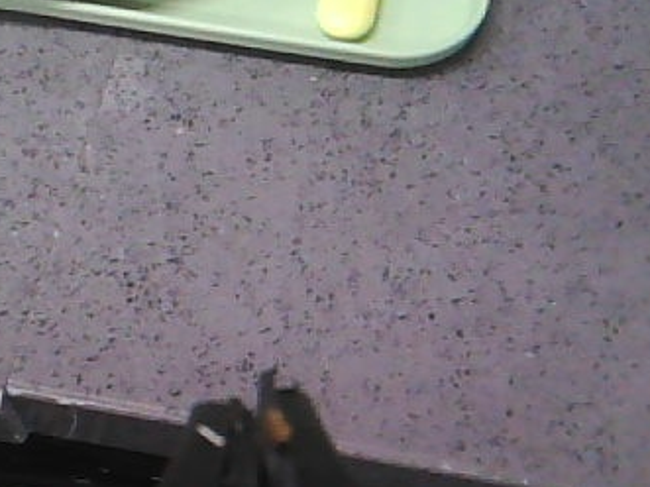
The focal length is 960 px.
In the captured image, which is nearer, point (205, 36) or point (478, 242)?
point (478, 242)

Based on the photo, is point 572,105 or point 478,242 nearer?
point 478,242

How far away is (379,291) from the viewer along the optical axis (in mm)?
317

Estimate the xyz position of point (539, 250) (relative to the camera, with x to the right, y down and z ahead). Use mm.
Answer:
(70, 2, 328)

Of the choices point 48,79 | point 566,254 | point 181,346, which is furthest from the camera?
point 48,79

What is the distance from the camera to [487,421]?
0.977 ft

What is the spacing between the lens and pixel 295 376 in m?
0.301

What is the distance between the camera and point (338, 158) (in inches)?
13.44

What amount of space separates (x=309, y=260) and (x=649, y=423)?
11.3cm

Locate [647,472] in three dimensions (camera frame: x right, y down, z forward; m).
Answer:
(0.092, 0.066, 0.294)

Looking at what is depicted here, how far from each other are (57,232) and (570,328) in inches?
6.66

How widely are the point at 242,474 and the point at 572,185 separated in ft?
0.879

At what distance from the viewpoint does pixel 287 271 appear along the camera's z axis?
1.043 feet

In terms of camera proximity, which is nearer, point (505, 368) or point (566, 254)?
point (505, 368)

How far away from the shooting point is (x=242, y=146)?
1.120ft

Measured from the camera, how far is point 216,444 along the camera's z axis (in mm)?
99

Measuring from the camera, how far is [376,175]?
0.339 m

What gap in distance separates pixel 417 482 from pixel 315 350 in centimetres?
4.9

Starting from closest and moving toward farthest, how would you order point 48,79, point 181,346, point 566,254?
point 181,346 < point 566,254 < point 48,79

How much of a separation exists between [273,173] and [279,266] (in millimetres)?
36

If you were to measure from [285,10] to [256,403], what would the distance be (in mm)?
161

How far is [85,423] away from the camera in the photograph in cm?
30.0

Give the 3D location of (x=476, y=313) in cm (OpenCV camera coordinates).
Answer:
(4.8, 2.2, 31.5)
